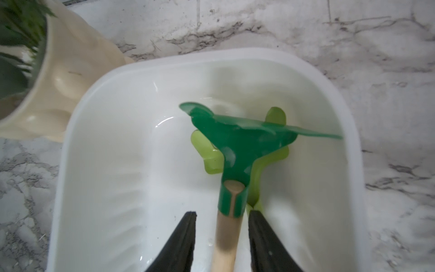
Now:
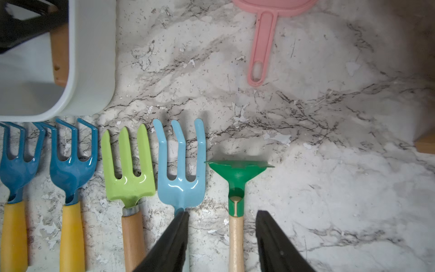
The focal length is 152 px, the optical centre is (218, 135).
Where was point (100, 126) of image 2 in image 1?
out of view
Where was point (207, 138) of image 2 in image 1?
out of view
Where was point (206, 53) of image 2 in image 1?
out of view
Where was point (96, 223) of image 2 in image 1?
out of view
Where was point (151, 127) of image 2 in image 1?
out of view
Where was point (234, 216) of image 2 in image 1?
moved
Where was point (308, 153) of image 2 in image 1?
out of view
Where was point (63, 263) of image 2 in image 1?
out of view
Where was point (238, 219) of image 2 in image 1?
moved
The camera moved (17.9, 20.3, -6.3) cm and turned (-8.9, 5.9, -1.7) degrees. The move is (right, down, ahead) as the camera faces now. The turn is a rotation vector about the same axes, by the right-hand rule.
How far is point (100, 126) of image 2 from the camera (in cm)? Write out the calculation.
In image 1: out of view, so can't triangulate
Estimated depth ≈ 21.0 cm
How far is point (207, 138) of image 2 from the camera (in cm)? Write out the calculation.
In image 1: out of view, so can't triangulate
Estimated depth ≈ 19.5 cm
